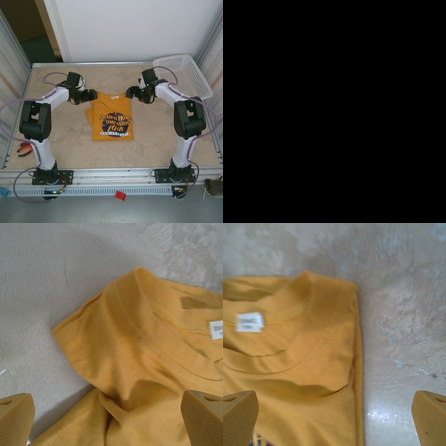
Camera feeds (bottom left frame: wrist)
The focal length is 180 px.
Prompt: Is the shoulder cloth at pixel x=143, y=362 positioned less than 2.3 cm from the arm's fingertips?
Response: no

